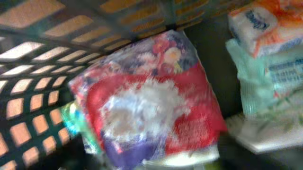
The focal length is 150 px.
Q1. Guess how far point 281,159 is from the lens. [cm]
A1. roughly 19.4 cm

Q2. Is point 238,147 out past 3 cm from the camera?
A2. yes

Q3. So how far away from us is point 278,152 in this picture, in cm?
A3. roughly 19.4 cm

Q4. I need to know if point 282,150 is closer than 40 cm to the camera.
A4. yes

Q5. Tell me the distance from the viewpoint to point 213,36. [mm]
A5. roughly 181 mm

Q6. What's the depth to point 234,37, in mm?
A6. roughly 176 mm

